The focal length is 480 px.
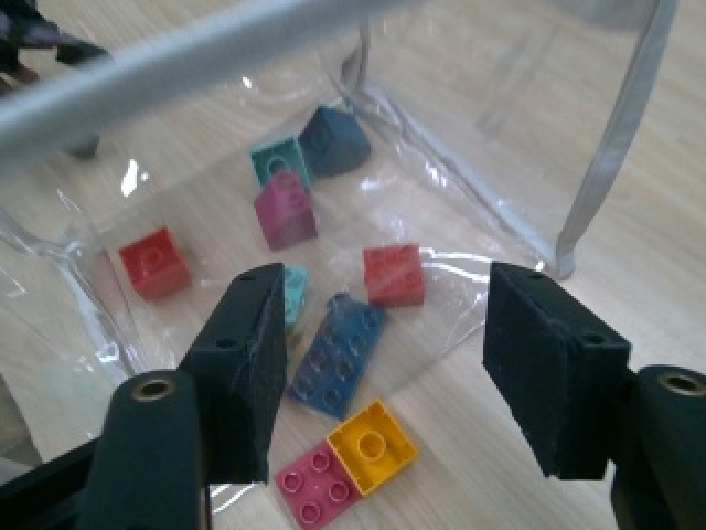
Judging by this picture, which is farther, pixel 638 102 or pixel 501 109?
pixel 501 109

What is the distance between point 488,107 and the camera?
34.0 cm

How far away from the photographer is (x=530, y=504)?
22.4 centimetres

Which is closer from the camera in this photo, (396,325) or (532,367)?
(532,367)

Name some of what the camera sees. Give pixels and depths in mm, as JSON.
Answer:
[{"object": "yellow brick", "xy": [371, 442], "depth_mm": 227}, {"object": "pink brick", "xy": [316, 484], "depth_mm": 227}]

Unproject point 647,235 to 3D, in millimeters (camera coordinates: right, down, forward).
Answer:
(174, -18, 284)

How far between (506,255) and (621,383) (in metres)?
0.219

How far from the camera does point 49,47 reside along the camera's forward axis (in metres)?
0.357

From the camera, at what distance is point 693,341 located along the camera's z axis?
25.4 centimetres

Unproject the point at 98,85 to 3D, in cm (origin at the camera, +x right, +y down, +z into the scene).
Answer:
(-3.9, -2.7, 7.2)

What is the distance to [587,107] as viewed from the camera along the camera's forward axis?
0.333 m

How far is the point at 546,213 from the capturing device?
0.296 m

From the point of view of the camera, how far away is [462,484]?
23.1 centimetres

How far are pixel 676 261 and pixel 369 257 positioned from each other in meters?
0.176

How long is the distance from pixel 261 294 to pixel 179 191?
26.2 centimetres

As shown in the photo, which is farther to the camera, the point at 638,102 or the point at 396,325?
the point at 396,325

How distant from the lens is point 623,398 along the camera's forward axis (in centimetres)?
7.3

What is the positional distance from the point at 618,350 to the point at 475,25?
14.74 inches
